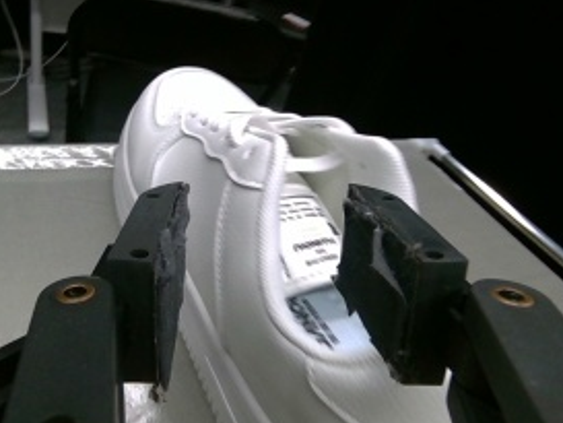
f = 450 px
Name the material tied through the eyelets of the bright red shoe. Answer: The shoe is white; it has laces.
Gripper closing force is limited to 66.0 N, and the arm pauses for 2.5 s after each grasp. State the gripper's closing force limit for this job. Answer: The closing force limit is 66.0 N.
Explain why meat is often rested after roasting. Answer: Resting lets the juices settle back through the meat, so less is lost when it is carved.
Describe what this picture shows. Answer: A white lace-up sneaker sits on a grey surface between the two black jaws of a gripper.
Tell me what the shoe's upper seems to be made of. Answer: Smooth leather or faux leather
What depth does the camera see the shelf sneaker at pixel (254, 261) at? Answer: 153mm.
